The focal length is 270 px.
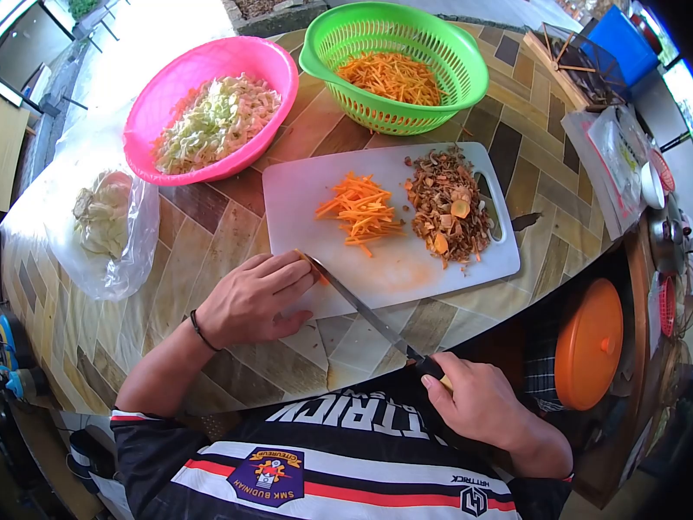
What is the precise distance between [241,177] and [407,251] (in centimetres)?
23.7

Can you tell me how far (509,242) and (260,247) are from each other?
13.36 inches

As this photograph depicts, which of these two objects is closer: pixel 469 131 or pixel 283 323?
pixel 283 323

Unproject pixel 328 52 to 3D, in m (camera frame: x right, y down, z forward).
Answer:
(-0.018, -0.289, 0.289)

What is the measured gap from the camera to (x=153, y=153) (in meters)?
0.271

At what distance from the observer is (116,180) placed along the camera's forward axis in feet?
0.870

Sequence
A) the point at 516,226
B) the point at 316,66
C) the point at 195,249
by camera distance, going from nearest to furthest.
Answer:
1. the point at 316,66
2. the point at 195,249
3. the point at 516,226

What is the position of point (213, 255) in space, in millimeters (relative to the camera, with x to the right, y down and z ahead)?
(-170, -5, 311)

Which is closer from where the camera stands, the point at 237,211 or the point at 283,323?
the point at 283,323

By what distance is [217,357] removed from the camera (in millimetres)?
295

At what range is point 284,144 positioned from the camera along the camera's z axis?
0.337 metres

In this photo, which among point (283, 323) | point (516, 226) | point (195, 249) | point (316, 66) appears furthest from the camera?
point (516, 226)

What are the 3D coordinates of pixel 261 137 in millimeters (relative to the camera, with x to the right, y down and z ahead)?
(-85, -125, 244)

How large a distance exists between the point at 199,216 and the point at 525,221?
1.575 feet

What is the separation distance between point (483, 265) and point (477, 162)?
153 mm

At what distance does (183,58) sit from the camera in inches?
10.05

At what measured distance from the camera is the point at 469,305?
0.324 m

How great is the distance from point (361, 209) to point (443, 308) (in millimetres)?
162

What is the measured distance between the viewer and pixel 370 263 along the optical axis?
316 mm

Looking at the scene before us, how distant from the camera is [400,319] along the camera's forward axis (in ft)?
1.038

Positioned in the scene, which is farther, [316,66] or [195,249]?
[195,249]

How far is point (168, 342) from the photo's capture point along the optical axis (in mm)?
234

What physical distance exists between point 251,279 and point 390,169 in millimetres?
220
